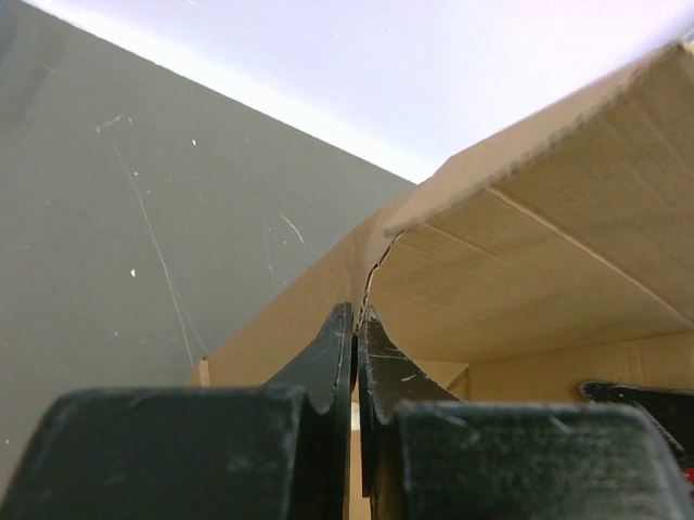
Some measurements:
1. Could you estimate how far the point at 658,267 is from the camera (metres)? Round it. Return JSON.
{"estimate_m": 0.20}
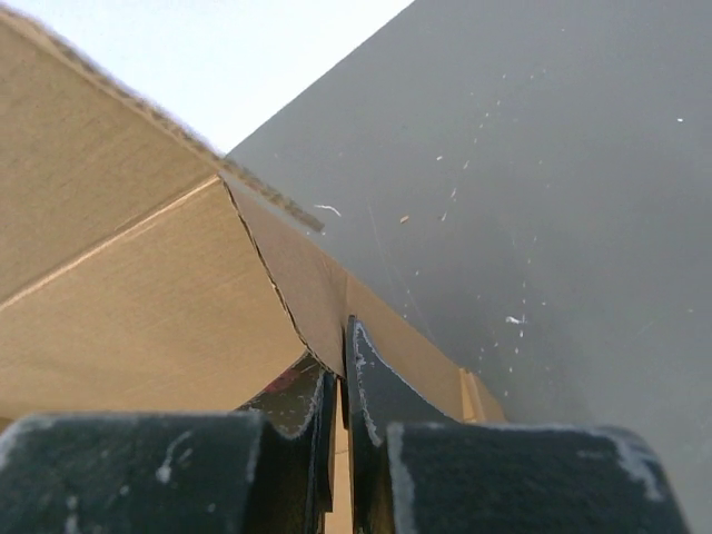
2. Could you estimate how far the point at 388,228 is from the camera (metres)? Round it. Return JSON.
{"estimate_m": 0.39}
